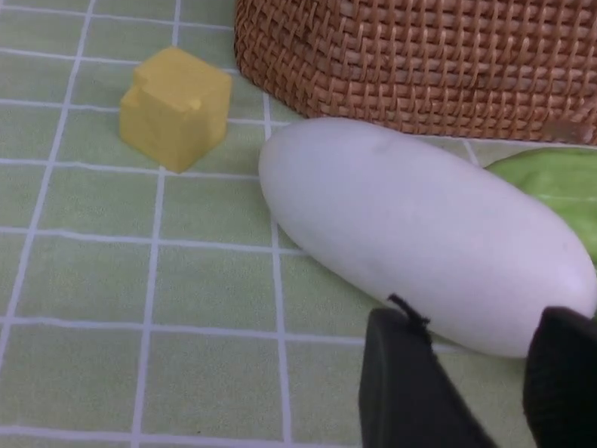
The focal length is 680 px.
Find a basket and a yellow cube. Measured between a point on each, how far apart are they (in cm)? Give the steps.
Basket: pixel (448, 20), depth ≈ 27.6 cm
Yellow cube: pixel (173, 116), depth ≈ 26.8 cm
Offset in the image plane ≈ 11.8 cm
Depth offset = 27.6 - 26.8 = 0.8 cm
Distance = √(offset in the image plane² + depth offset²) = √(11.8² + 0.8²) = 11.8 cm
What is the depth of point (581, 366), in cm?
10.3
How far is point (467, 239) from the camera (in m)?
0.208
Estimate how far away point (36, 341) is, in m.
0.227
